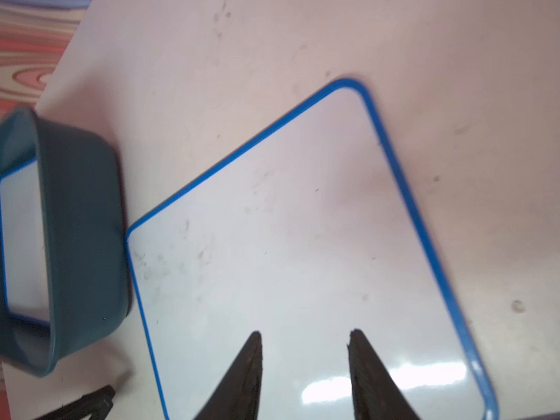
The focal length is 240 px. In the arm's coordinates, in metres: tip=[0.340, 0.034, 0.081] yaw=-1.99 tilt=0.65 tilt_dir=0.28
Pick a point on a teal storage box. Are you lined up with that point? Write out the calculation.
Teal storage box: pixel (79, 190)
Going straight down, the gripper lands at: (357, 291)
Error right in the image ≈ -0.277 m
Error up in the image ≈ 0.070 m
Image right, in the arm's axes = (cos(yaw), sin(yaw)) = (cos(-1.99), sin(-1.99)) = (-0.407, -0.913)
Image up, in the arm's axes = (-sin(yaw), cos(yaw)) = (0.913, -0.407)
Move = error right · image right + error up · image up = -0.277 · (-0.407, -0.913) + 0.070 · (0.913, -0.407) = (0.177, 0.224) m
New position = tip + move = (0.340, 0.034) + (0.177, 0.224) = (0.517, 0.258) m
Length of the move = √(0.177² + 0.224²) = 0.285 m
Lined up (within 0.02 m)? 0.285 ≥ 0.02, so no
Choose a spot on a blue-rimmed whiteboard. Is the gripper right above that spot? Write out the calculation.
Blue-rimmed whiteboard: pixel (289, 248)
Going straight down, the gripper lands at: (357, 291)
Error right in the image ≈ -0.053 m
Error up in the image ≈ 0.023 m
Image right, in the arm's axes = (cos(yaw), sin(yaw)) = (cos(-1.99), sin(-1.99)) = (-0.407, -0.913)
Image up, in the arm's axes = (-sin(yaw), cos(yaw)) = (0.913, -0.407)
Move = error right · image right + error up · image up = -0.053 · (-0.407, -0.913) + 0.023 · (0.913, -0.407) = (0.043, 0.039) m
New position = tip + move = (0.340, 0.034) + (0.043, 0.039) = (0.383, 0.073) m
Length of the move = √(0.043² + 0.039²) = 0.058 m
Lined up (within 0.02 m)? 0.058 ≥ 0.02, so no
